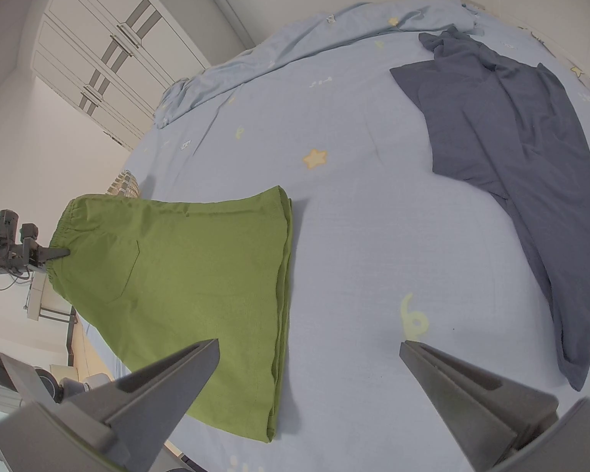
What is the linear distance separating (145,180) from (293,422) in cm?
74.6

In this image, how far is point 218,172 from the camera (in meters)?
0.358

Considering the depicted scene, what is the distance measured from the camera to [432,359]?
0.059 meters

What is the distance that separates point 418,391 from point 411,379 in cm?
1.3

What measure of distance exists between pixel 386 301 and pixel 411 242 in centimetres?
6.0

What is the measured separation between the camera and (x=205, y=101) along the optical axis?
66.3 centimetres

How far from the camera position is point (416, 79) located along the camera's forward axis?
0.822ft

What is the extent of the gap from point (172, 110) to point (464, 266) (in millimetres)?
1141

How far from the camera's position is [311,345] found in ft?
0.547

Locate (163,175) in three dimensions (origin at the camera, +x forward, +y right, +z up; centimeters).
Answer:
(49.4, -37.0, 17.3)

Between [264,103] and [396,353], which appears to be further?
[264,103]

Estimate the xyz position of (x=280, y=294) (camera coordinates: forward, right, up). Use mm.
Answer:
(193, -15, -58)

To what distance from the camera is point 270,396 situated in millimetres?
148

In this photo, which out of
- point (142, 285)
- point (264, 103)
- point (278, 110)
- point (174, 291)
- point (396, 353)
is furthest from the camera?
point (264, 103)

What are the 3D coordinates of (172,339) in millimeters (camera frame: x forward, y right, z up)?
(216, -162, -132)

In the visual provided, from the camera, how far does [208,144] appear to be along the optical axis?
1.438ft

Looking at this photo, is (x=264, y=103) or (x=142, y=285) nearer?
(x=142, y=285)

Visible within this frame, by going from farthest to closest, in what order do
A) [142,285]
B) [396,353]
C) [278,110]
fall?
[278,110] → [142,285] → [396,353]

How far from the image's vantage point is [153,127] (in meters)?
0.996

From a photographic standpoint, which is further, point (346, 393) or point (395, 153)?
point (395, 153)

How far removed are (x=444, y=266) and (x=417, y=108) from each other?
0.237 metres

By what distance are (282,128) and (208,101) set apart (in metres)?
0.548

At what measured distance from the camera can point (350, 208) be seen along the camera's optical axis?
210mm
